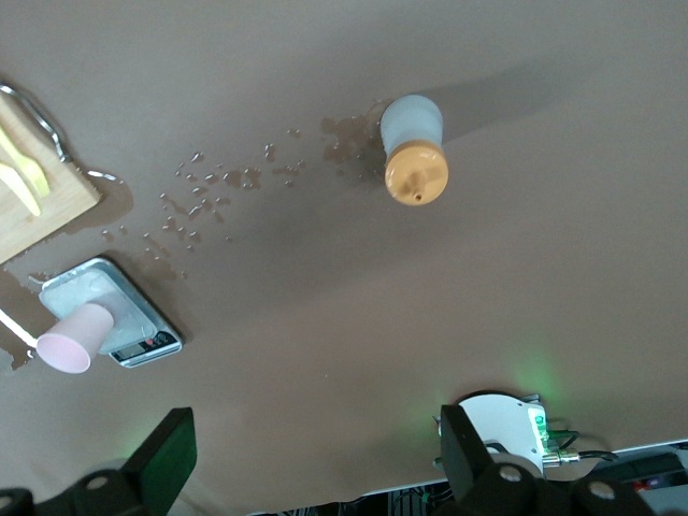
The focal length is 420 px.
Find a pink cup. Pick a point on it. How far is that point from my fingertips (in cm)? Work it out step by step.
Where the fingertips would meet: at (318, 411), depth ≈ 16.4 cm
Pink cup: at (70, 344), depth ≈ 57.0 cm
Ahead = object depth - fingertip depth = 57.0 - 16.4 = 40.6 cm
Right of the fingertips ≈ -37.1 cm
Down from the fingertips ≈ 5.8 cm
Total distance = √(ahead² + right² + down²) = √(40.6² + (-37.1)² + 5.8²) = 55.3 cm
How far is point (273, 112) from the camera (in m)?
0.492
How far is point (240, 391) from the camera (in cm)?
79.0
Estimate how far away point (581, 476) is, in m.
0.819
